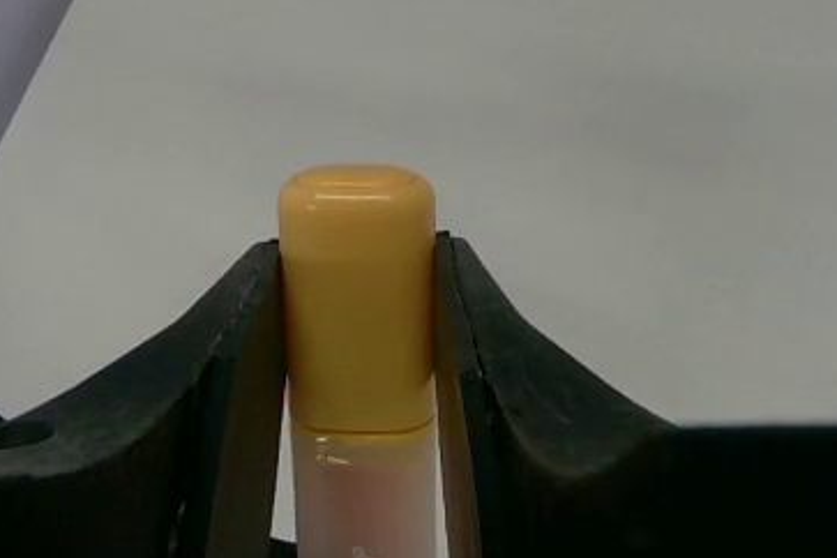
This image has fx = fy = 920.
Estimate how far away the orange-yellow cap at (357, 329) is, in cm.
14.6
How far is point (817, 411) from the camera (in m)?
0.291
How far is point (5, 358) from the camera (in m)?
0.511
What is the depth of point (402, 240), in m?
0.136
